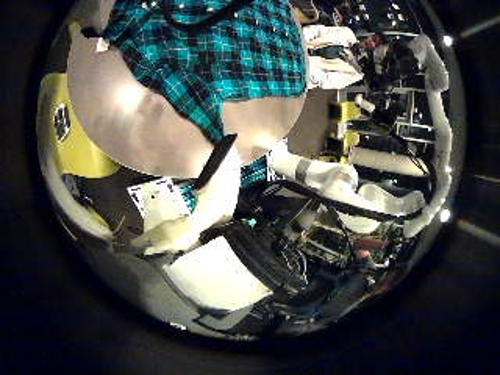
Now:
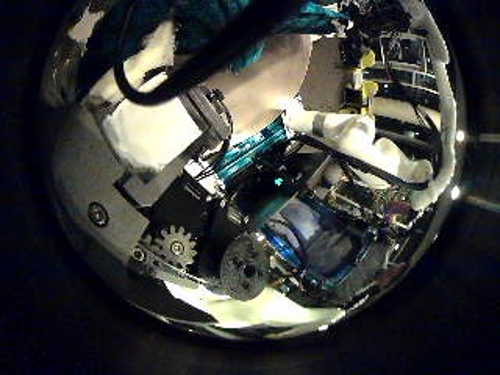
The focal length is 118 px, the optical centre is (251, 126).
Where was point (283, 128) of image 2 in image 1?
[265, 168]
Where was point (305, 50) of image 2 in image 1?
[300, 97]
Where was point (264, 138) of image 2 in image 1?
[244, 174]
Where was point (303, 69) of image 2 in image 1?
[296, 114]
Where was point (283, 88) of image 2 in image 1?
[274, 128]
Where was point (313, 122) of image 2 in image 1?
[296, 167]
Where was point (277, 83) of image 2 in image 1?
[269, 123]
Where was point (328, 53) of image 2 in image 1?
[318, 103]
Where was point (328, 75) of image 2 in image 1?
[314, 123]
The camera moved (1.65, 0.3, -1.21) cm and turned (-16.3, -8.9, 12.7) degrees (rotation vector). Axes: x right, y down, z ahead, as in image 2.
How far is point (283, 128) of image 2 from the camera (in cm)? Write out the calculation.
Match in image 1: (265, 168)
Lens distortion: small
With the camera's turn undone = (265, 168) rotated by (16.3, 8.9, -12.7) degrees = (288, 128)
Disparity in x = 288 − 283 = 5 px, too small to triangulate
Estimated depth ≈ 49.2 cm
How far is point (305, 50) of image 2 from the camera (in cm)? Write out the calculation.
Match in image 1: (300, 97)
Lens distortion: too large to triangulate
Estimated depth ≈ 39.6 cm
